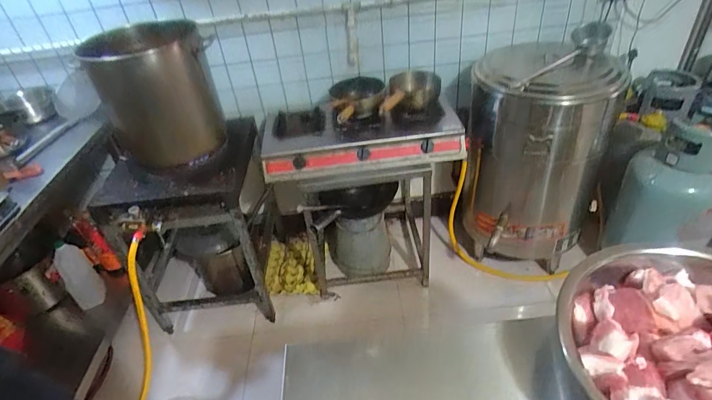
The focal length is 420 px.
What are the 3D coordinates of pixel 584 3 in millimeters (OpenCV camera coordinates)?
(863, -743, 1587)

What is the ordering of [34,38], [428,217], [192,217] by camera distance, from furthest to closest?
[428,217] → [34,38] → [192,217]

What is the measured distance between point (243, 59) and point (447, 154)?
0.830 meters

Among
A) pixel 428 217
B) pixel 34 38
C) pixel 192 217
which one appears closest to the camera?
pixel 192 217

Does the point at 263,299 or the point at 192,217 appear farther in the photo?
the point at 263,299

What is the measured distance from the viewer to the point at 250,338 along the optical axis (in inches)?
63.68

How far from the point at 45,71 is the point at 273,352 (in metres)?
1.335

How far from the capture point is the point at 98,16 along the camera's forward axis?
1.424m

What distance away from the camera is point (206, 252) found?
1.709 metres

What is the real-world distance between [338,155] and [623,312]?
1.017 m

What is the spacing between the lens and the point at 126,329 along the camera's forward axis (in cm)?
169.8

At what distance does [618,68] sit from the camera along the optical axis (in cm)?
131.2

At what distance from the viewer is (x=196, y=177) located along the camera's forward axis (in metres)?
1.390

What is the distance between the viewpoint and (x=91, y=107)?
4.947 ft

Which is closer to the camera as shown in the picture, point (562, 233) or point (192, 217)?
point (192, 217)

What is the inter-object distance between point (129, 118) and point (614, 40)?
5.751 ft

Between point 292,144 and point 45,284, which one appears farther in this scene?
point 45,284

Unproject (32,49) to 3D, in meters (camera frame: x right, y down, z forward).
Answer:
(-1.170, -0.544, 1.517)

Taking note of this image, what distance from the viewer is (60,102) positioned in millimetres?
1543

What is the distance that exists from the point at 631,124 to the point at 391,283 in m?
1.114

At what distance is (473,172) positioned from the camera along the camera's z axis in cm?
173.3

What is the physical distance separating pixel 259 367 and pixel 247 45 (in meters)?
1.194

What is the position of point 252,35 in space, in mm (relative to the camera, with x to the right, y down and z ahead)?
(-377, -597, 1526)
